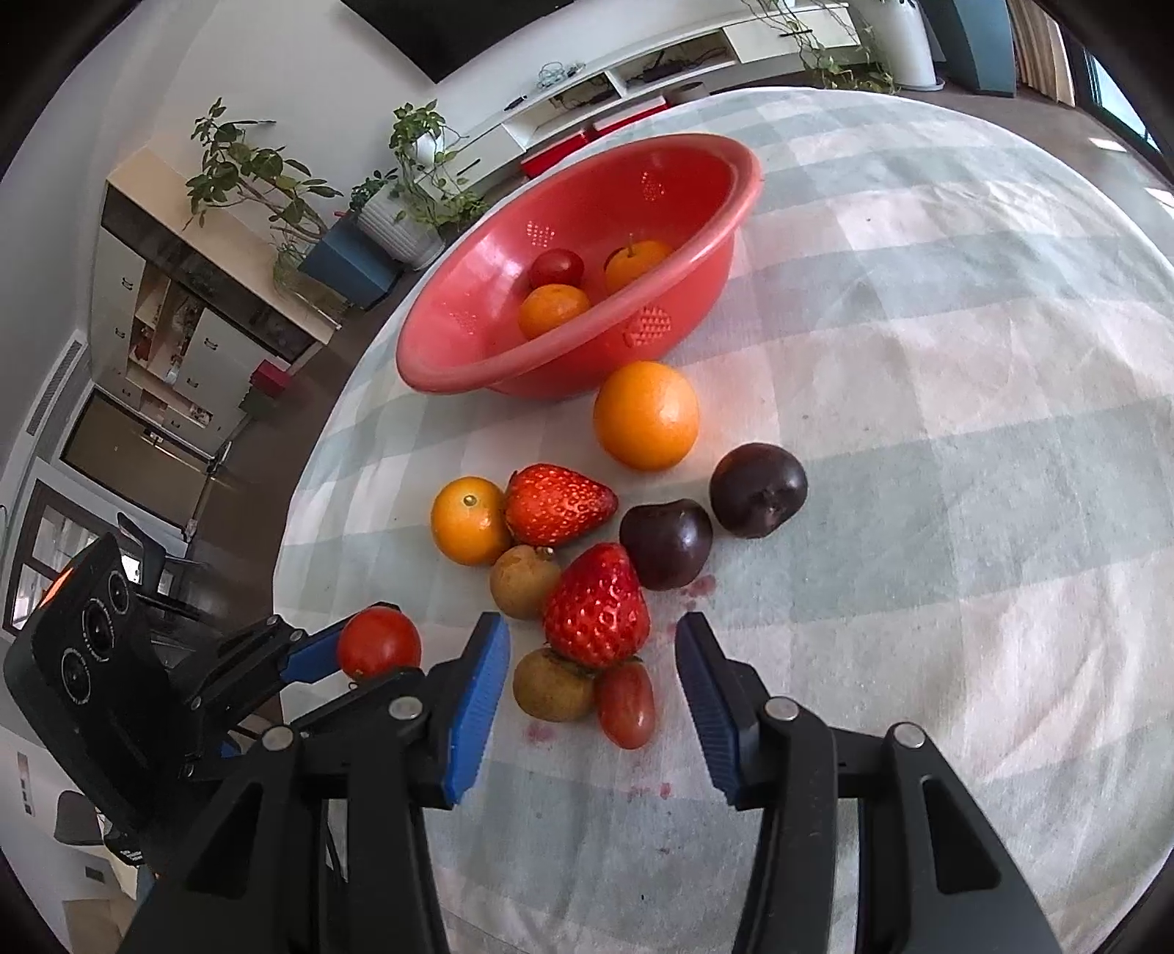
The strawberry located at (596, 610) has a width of 1.2 inches.
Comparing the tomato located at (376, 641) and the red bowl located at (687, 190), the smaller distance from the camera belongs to the tomato.
